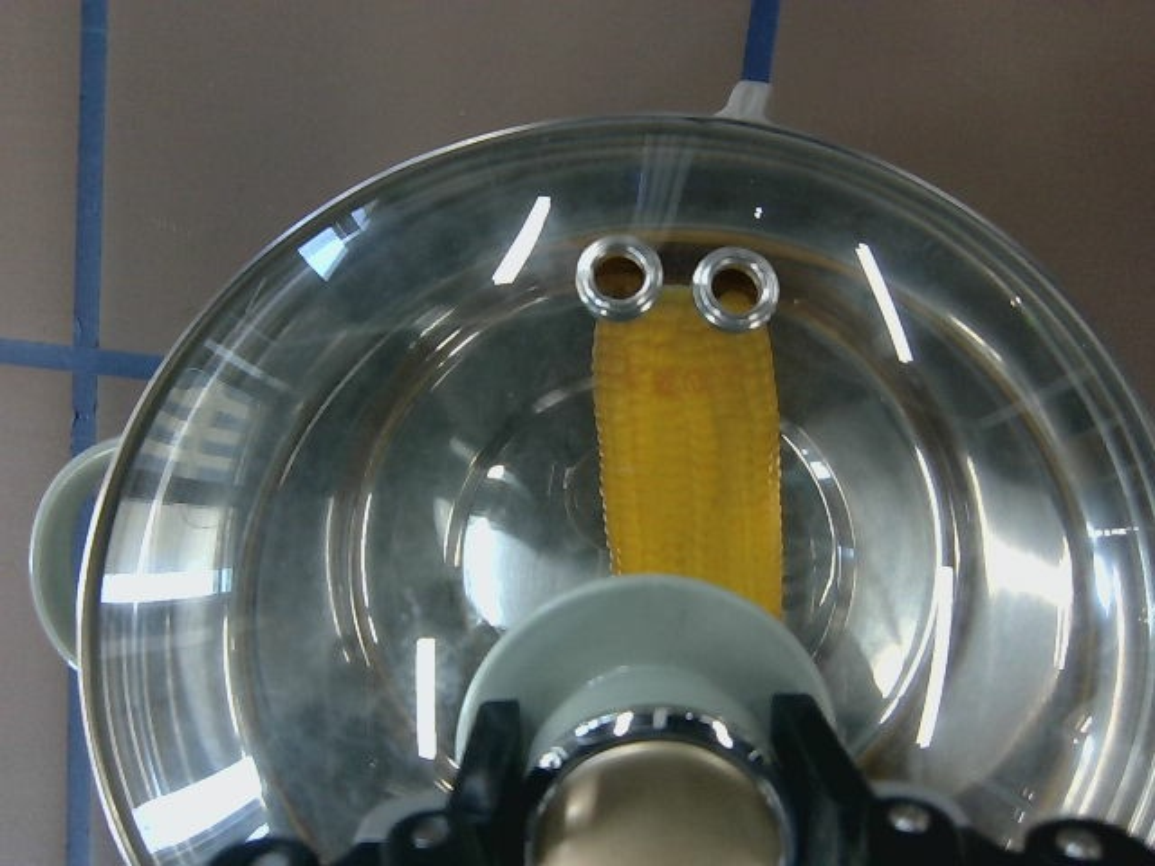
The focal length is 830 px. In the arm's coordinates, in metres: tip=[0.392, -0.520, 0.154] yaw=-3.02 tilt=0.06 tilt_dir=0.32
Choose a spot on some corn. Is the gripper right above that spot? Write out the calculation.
Corn: pixel (683, 388)
Going straight down, the gripper lands at: (644, 740)
Gap right in the image ≈ 0.011 m
Gap up in the image ≈ 0.064 m
Image right, in the arm's axes = (cos(yaw), sin(yaw)) = (cos(-3.02), sin(-3.02)) = (-0.993, -0.121)
Image up, in the arm's axes = (-sin(yaw), cos(yaw)) = (0.121, -0.993)
Move = gap right * image right + gap up * image up = 0.011 * (-0.993, -0.121) + 0.064 * (0.121, -0.993) = (-0.003, -0.065) m
New position = tip + move = (0.392, -0.520) + (-0.003, -0.065) = (0.389, -0.585) m
Distance to move = sqrt((-0.003)^2 + (-0.065)^2) = 0.065 m
Lined up (within 0.02 m)? 0.065 >= 0.02, so no
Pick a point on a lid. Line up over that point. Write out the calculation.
Lid: pixel (351, 491)
Going straight down, the gripper lands at: (644, 740)
Gap right in the image ≈ -0.088 m
Gap up in the image ≈ 0.033 m
Image right, in the arm's axes = (cos(yaw), sin(yaw)) = (cos(-3.02), sin(-3.02)) = (-0.993, -0.121)
Image up, in the arm's axes = (-sin(yaw), cos(yaw)) = (0.121, -0.993)
Move = gap right * image right + gap up * image up = -0.088 * (-0.993, -0.121) + 0.033 * (0.121, -0.993) = (0.091, -0.022) m
New position = tip + move = (0.392, -0.520) + (0.091, -0.022) = (0.483, -0.542) m
Distance to move = sqrt(0.091^2 + (-0.022)^2) = 0.094 m
Lined up already (within 0.02 m)? 0.094 >= 0.02, so no
